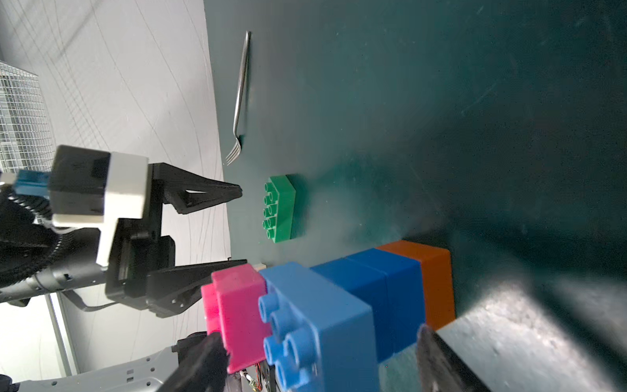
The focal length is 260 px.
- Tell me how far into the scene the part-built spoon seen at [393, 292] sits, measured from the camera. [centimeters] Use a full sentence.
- The range from the camera to the part-built spoon seen at [393, 292] is 10.7 cm.
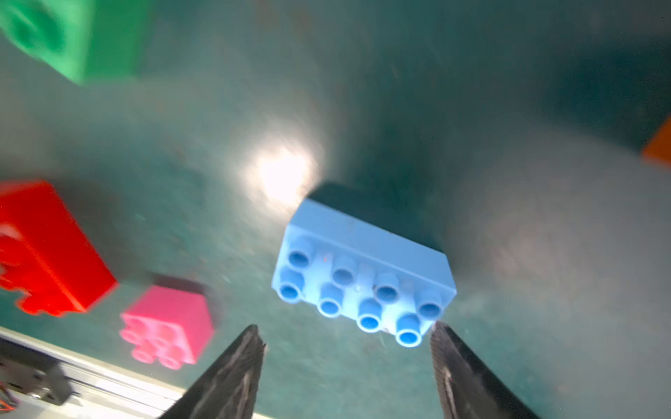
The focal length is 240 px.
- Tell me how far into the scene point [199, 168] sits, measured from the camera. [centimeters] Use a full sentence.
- The range from the camera to point [199, 168] is 10.3 cm.
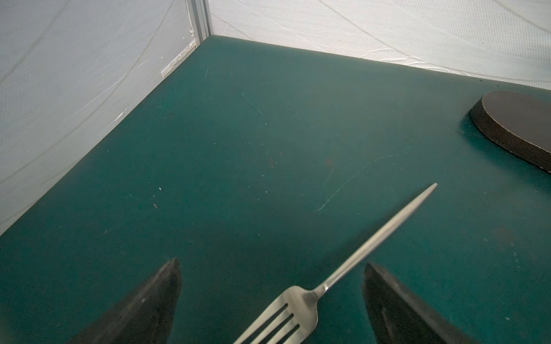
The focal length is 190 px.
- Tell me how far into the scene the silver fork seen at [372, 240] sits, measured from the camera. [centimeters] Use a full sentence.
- The range from the camera to the silver fork seen at [372, 240] is 16.1 cm.
